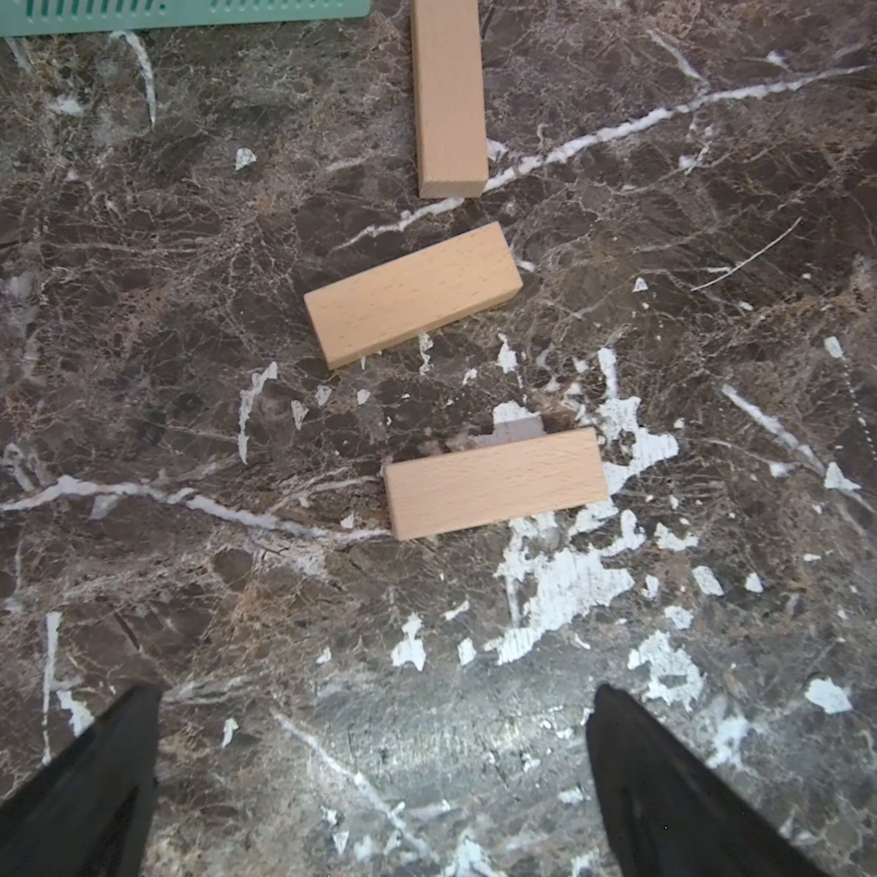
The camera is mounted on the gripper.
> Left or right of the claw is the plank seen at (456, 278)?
right
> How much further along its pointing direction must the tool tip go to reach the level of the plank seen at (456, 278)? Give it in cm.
15.3 centimeters
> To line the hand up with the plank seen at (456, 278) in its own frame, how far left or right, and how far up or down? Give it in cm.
right: 3.4 centimeters, then up: 5.0 centimeters
